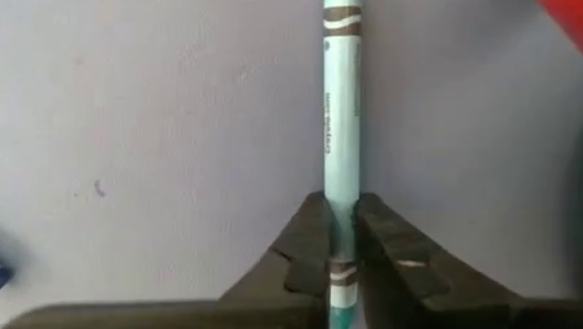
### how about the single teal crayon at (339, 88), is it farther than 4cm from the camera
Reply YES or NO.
YES

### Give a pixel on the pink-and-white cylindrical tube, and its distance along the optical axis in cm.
no pink-and-white cylindrical tube visible

